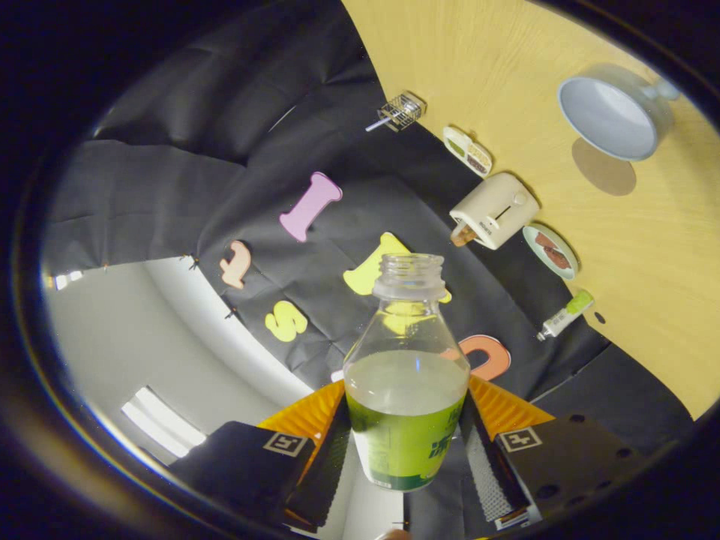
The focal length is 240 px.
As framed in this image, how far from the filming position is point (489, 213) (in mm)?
405

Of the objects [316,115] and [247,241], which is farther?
[247,241]

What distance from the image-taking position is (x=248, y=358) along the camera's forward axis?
1.25 metres

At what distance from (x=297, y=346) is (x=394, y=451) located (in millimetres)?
956

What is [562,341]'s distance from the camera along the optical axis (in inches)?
23.84

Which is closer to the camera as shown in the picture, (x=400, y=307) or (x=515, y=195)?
(x=400, y=307)

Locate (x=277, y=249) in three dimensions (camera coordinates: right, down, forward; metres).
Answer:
(-0.311, -0.088, 0.869)

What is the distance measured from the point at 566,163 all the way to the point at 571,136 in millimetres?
73

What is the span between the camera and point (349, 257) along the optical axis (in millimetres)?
775

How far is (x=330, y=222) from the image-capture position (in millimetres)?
763

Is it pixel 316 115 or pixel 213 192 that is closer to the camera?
pixel 316 115

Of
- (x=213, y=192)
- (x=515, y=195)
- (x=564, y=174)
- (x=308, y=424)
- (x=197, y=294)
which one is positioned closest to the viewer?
(x=308, y=424)

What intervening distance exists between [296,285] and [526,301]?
0.80 metres

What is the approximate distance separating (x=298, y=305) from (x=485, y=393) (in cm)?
84.9

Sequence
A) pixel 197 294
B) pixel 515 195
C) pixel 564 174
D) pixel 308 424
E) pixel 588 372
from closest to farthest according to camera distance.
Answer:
pixel 308 424
pixel 564 174
pixel 515 195
pixel 588 372
pixel 197 294

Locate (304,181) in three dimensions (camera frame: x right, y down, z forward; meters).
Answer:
(-0.212, -0.363, 0.803)

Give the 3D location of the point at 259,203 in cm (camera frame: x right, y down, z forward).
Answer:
(-41.5, -30.1, 87.8)

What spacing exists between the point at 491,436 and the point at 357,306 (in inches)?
29.90

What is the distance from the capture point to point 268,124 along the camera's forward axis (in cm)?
78.8

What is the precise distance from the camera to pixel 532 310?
2.057 feet

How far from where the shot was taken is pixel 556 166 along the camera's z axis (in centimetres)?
25.3

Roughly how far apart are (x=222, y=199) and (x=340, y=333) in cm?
88.7

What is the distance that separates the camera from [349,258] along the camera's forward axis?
0.78 m
